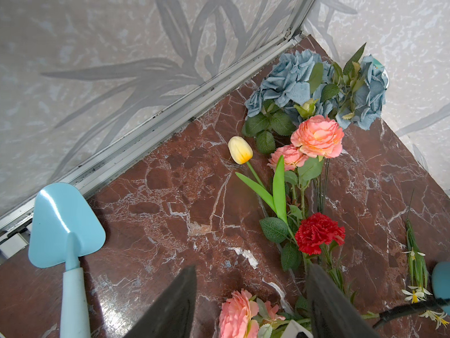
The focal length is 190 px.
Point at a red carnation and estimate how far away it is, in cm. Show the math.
Location: (320, 232)
Endpoints: (297, 242), (337, 224)
Size in the image = √((337 - 297)² + (242 - 224)²) = 44 px
True size ≈ 6.4 cm
Depth = focal length · true size / size in the image = 190 · 6.4 / 44 = 27.6 cm
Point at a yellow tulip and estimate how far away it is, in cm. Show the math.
Location: (240, 150)
Endpoints: (230, 138), (247, 161)
Size in the image = √((247 - 230)² + (161 - 138)²) = 29 px
True size ≈ 4.6 cm
Depth = focal length · true size / size in the image = 190 · 4.6 / 29 = 30.1 cm
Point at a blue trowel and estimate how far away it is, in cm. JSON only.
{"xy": [66, 225], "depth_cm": 22.8}
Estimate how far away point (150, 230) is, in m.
0.269
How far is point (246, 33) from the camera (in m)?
0.394
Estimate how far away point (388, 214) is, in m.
0.423
